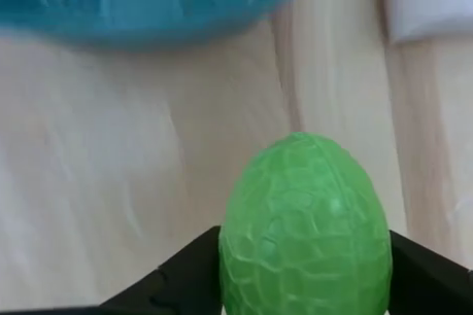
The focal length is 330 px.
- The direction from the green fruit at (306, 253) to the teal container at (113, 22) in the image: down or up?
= up
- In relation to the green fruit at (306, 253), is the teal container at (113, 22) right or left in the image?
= left
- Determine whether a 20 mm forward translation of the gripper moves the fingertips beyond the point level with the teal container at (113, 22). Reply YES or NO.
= NO
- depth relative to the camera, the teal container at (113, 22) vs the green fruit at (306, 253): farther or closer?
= farther
